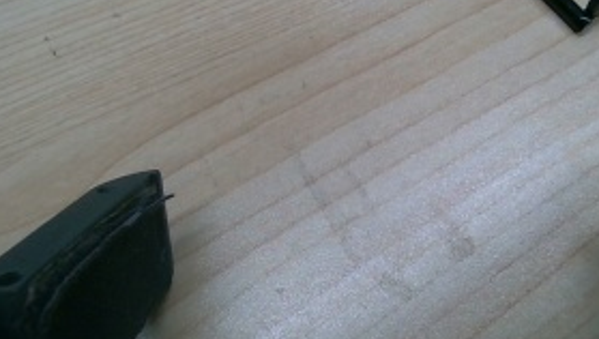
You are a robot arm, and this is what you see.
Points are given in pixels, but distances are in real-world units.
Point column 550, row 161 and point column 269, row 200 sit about 6cm from each other.
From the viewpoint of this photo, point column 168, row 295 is 10cm away.
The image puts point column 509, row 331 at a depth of 9cm.
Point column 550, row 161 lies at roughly 10cm from the camera.
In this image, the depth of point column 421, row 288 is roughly 9cm.
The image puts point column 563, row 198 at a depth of 10cm.
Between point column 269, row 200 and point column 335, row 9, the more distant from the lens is point column 335, row 9.
